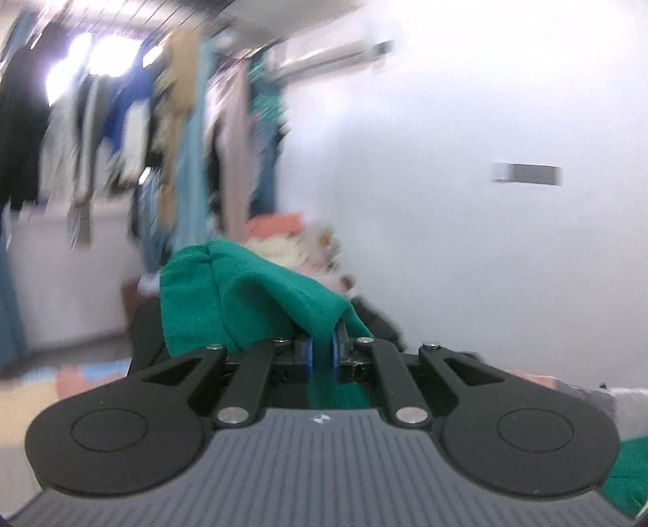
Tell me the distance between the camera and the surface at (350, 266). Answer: 1.85 m.
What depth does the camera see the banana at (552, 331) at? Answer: Not in frame.
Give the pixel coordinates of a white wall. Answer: (485, 243)
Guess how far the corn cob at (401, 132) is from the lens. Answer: Corn cob not visible.
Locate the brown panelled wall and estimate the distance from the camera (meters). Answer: No brown panelled wall in this image.
